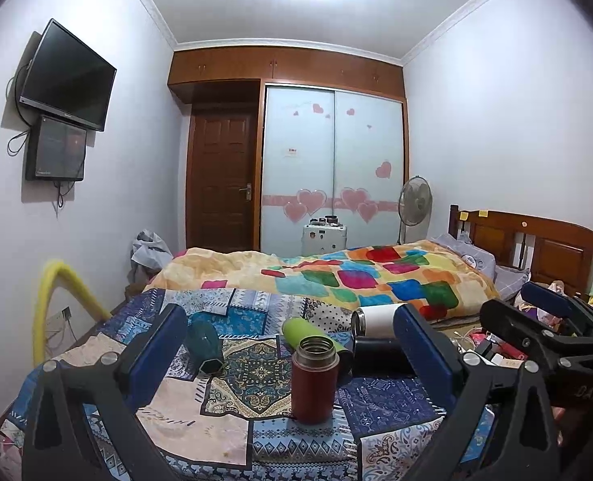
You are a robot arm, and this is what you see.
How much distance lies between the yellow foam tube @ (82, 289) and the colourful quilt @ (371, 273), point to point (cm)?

Around 155.3 centimetres, point to point.

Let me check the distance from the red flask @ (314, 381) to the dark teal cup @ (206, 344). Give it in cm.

I'd say 21.9 centimetres.

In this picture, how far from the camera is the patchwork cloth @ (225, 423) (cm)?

The depth is 26.1 centimetres.

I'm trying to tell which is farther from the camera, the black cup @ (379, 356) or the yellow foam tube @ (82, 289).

The more distant is the yellow foam tube.

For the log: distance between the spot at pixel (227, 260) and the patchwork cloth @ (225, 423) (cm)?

Best guess: 85.4 centimetres.

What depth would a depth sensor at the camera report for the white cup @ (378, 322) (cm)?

Around 47.4 centimetres.

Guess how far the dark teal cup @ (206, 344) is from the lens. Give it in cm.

Around 38.9 centimetres.

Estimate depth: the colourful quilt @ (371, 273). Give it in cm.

108.4 centimetres, roughly.

